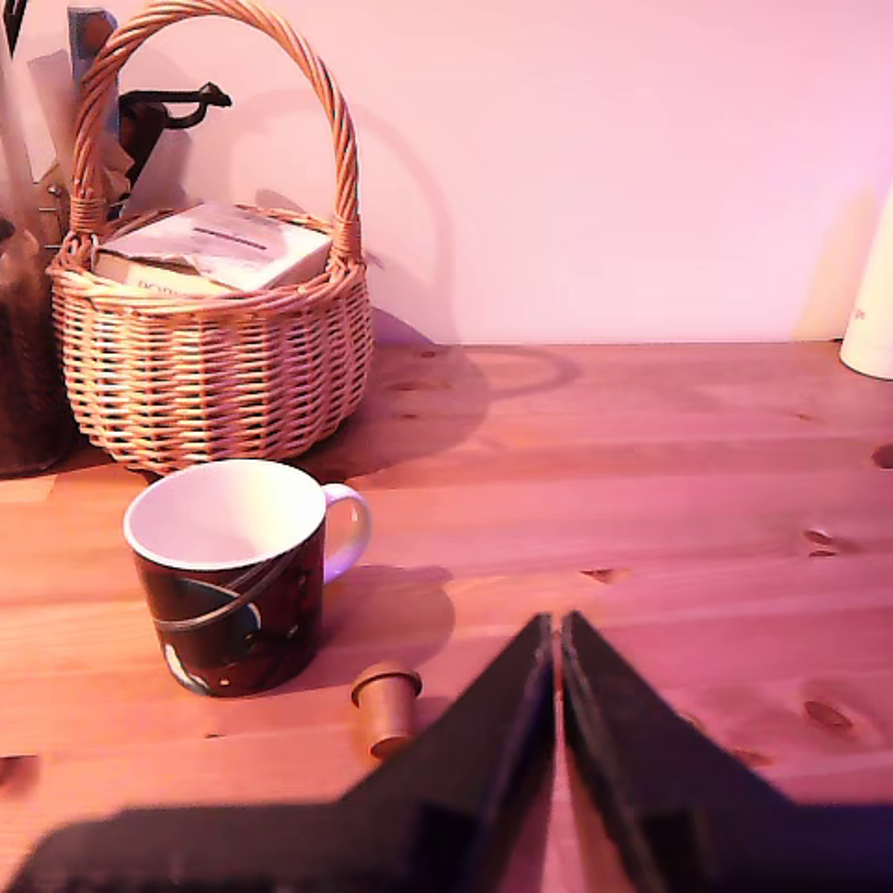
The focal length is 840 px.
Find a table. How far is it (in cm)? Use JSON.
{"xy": [702, 482], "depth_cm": 54.5}
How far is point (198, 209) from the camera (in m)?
0.533
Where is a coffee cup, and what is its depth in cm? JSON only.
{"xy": [233, 573], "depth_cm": 32.9}
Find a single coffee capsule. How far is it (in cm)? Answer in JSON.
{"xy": [386, 707], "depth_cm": 35.6}
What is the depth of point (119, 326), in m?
0.433
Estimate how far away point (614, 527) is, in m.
0.497
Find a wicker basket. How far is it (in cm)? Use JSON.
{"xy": [214, 352], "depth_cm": 44.4}
